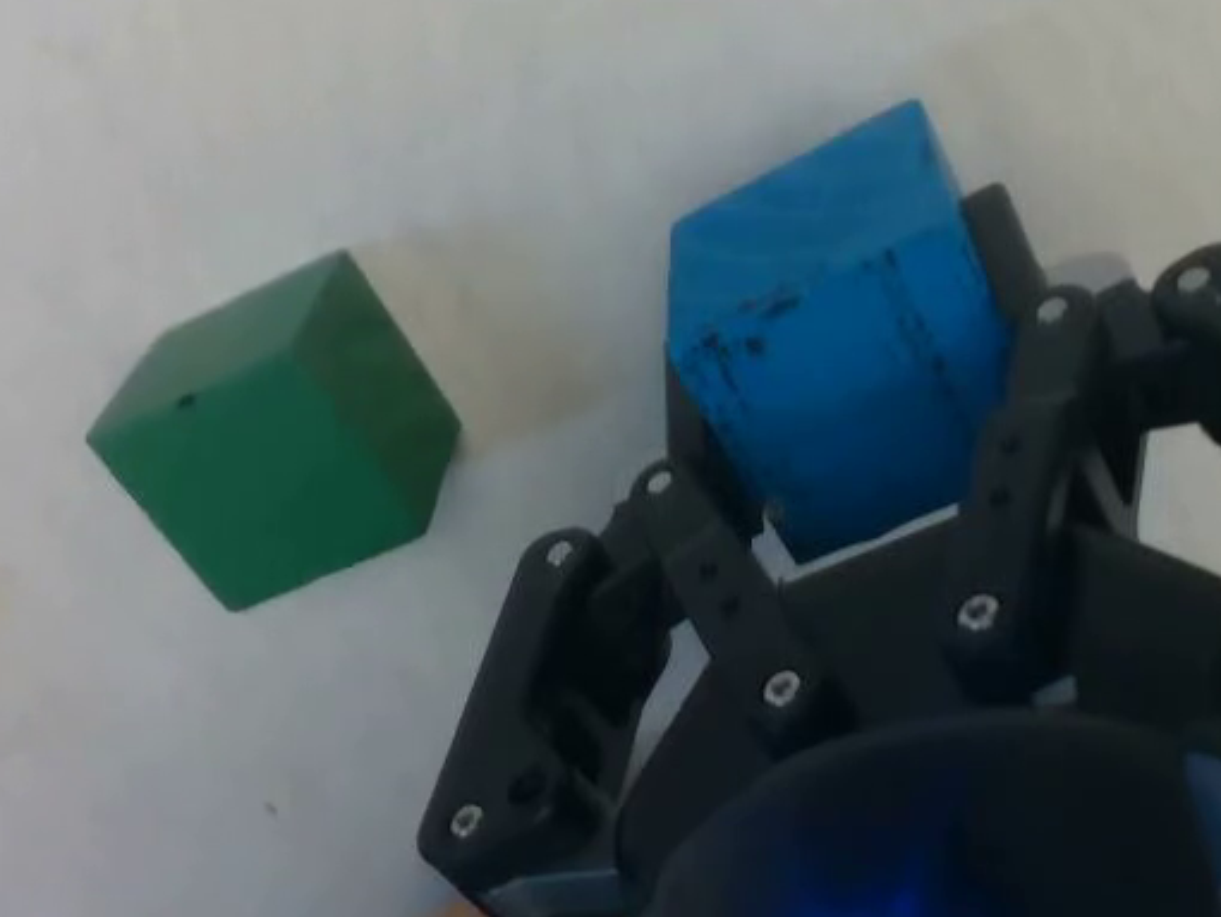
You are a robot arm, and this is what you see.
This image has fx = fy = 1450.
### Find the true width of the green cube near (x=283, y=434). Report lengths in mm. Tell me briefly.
Around 66 mm, I'd say.

